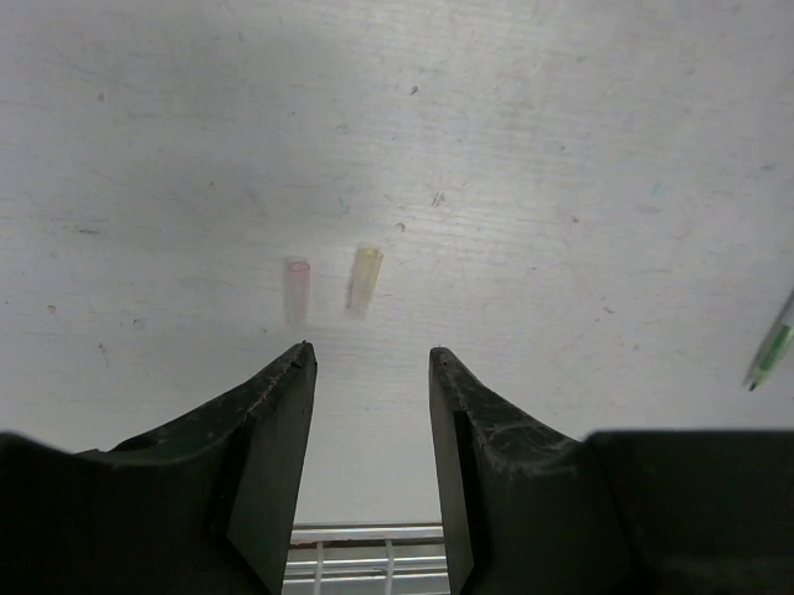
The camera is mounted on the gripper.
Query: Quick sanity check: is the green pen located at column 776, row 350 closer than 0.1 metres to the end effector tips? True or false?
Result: False.
